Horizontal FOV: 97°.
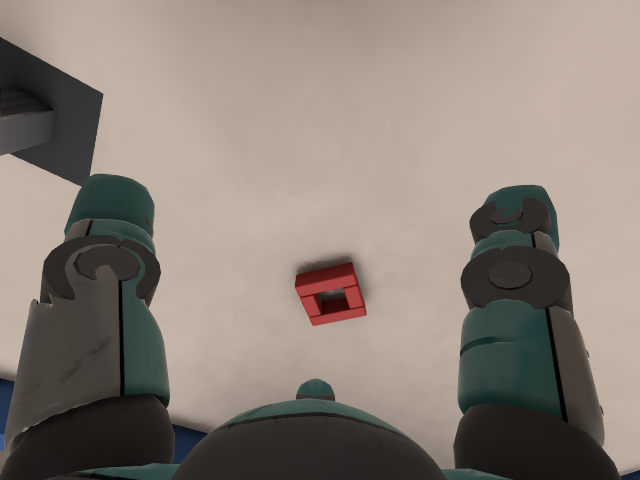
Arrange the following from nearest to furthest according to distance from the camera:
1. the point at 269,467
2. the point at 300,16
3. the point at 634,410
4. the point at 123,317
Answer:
the point at 269,467 → the point at 123,317 → the point at 300,16 → the point at 634,410

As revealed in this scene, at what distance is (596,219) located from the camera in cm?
25.2

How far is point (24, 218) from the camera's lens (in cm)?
25.9

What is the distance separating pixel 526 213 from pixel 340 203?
0.170m

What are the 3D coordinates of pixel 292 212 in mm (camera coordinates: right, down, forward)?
(-25, -25, 252)

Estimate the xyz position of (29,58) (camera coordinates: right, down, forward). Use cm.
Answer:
(-19.7, -12.3, 19.1)

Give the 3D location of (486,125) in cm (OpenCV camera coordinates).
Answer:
(12.5, -8.6, 21.1)

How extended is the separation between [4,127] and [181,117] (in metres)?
0.103

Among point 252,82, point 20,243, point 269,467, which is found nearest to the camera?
point 269,467

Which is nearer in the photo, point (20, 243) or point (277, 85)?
point (277, 85)

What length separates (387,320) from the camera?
0.326m

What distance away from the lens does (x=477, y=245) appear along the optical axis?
0.088 metres

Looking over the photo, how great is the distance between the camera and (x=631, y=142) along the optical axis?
216 mm

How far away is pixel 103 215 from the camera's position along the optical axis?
8.0 cm

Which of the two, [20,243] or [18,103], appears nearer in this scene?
[18,103]

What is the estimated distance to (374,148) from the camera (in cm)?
22.1

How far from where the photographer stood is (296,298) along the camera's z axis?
30.9 centimetres

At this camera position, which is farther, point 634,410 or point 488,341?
point 634,410

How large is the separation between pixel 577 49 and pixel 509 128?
5.6 cm

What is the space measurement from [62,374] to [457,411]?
1.714ft

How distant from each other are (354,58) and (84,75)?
18.8cm

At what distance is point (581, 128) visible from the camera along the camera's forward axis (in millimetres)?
211

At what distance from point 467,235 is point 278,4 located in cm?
23.4
